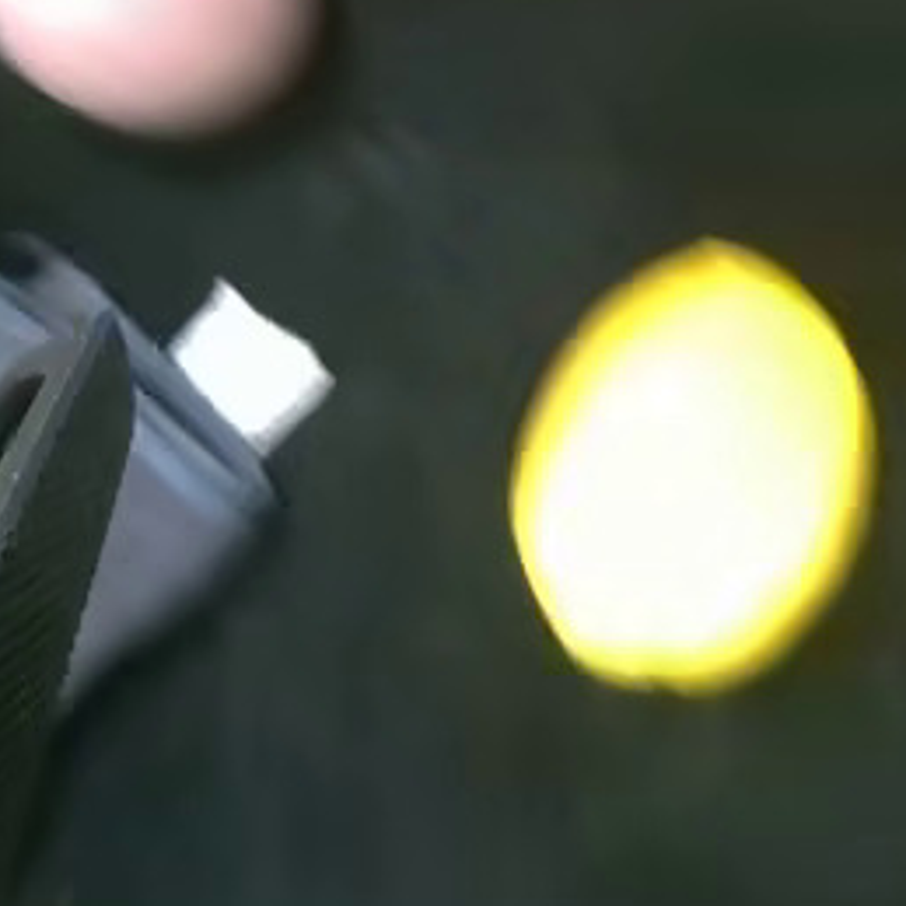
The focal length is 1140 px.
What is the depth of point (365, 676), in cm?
25.1
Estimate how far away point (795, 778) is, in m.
0.249
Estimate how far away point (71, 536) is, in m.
0.108
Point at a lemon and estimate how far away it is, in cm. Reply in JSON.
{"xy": [694, 463], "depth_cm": 19.8}
